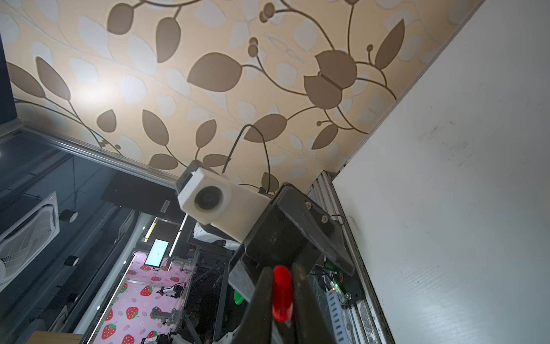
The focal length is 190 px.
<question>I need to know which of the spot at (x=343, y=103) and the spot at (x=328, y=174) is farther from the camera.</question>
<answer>spot at (x=328, y=174)</answer>
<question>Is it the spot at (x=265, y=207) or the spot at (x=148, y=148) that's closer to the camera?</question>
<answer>spot at (x=265, y=207)</answer>
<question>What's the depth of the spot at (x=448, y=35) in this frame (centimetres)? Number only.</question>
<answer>52</answer>
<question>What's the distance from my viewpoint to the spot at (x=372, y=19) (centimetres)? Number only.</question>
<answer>49</answer>
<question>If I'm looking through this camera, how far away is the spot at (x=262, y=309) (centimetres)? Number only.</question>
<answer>7</answer>
